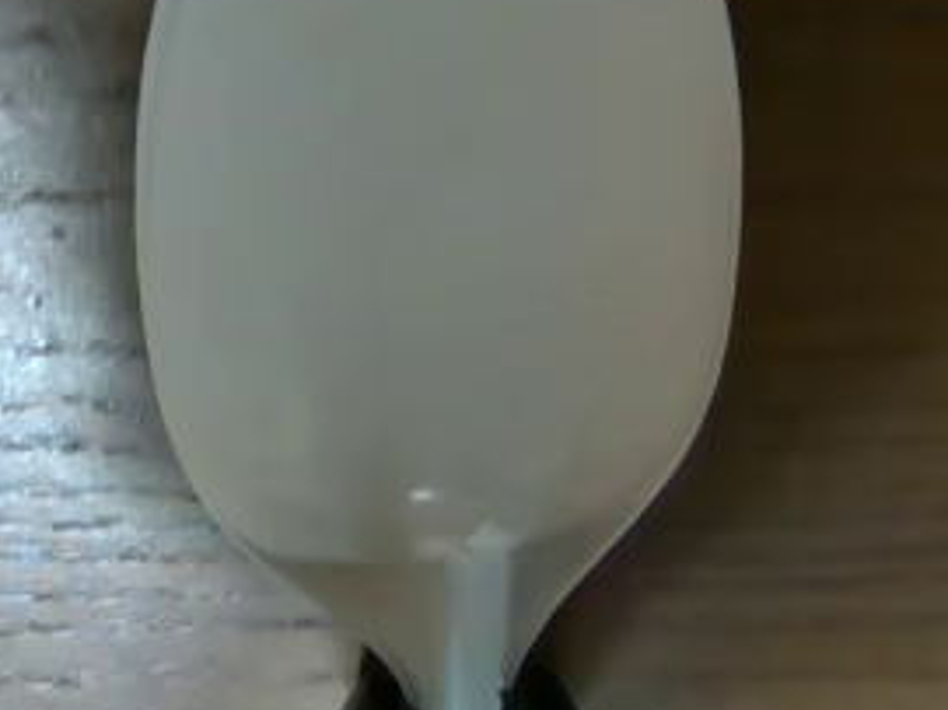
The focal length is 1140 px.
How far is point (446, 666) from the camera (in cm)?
8.2
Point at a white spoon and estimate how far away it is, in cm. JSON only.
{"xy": [439, 89], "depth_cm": 6.2}
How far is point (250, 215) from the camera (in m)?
0.067
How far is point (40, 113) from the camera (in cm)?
6.8
